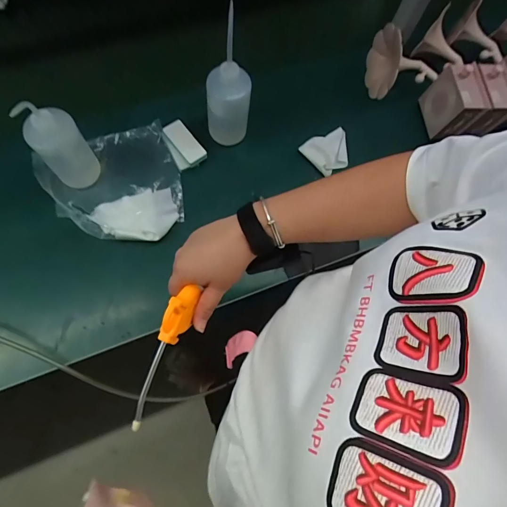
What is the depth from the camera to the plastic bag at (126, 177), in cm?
67.3
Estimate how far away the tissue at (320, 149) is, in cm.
76.8
